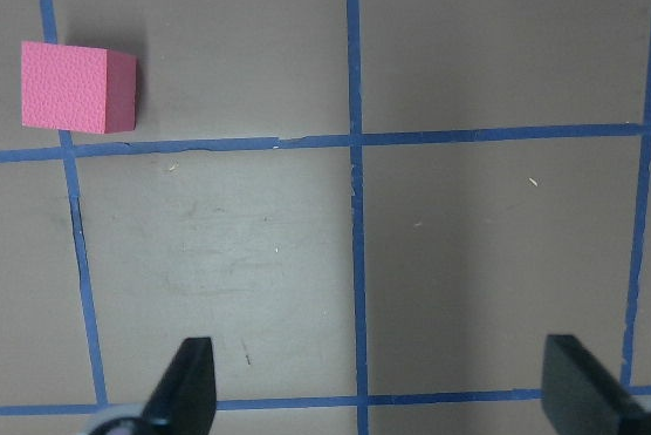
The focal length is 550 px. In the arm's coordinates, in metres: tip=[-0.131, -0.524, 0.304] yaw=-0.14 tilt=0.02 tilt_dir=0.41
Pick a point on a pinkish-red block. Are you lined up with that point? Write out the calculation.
Pinkish-red block: pixel (75, 87)
Where the gripper would land: (355, 187)
Error right in the picture ≈ -0.198 m
Error up in the picture ≈ 0.083 m
Picture right, in the arm's axes = (cos(yaw), sin(yaw)) = (cos(-0.14), sin(-0.14)) = (0.990, -0.140)
Picture up, in the arm's axes = (-sin(yaw), cos(yaw)) = (0.140, 0.990)
Move = error right × picture right + error up × picture up = -0.198 × (0.990, -0.140) + 0.083 × (0.140, 0.990) = (-0.184, 0.110) m
New position = tip + move = (-0.131, -0.524) + (-0.184, 0.110) = (-0.315, -0.414) m
Distance to move = √((-0.184)² + 0.110²) = 0.214 m
Lined up (within 0.02 m)? 0.214 ≥ 0.02, so no
